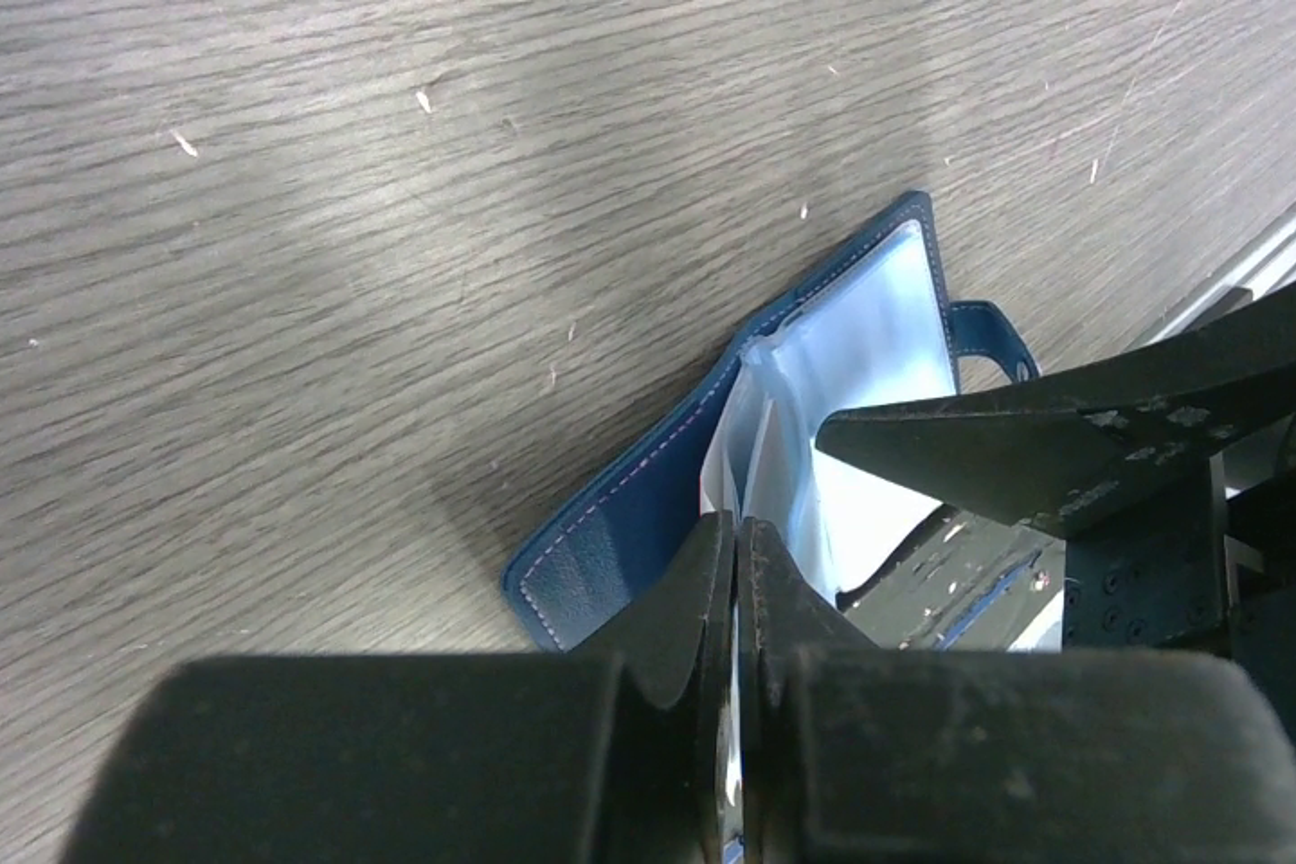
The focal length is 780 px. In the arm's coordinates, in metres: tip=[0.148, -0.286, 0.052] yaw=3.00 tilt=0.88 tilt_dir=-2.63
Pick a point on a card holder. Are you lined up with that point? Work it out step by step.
Card holder: pixel (589, 562)
Where the gripper would land, going straight down: (618, 473)
Offset right in the picture ≈ -0.009 m
Offset up in the picture ≈ -0.020 m
Picture right, in the arm's axes = (cos(yaw), sin(yaw)) = (cos(3.00), sin(3.00)) = (-0.990, 0.141)
Picture up, in the arm's axes = (-sin(yaw), cos(yaw)) = (-0.141, -0.990)
Move = offset right × picture right + offset up × picture up = -0.009 × (-0.990, 0.141) + (-0.020) × (-0.141, -0.990) = (0.012, 0.019) m
Target = tip + move = (0.148, -0.286) + (0.012, 0.019) = (0.160, -0.267) m
Distance to move = √(0.012² + 0.019²) = 0.022 m
Lined up (within 0.02 m)? 0.022 ≥ 0.02, so no
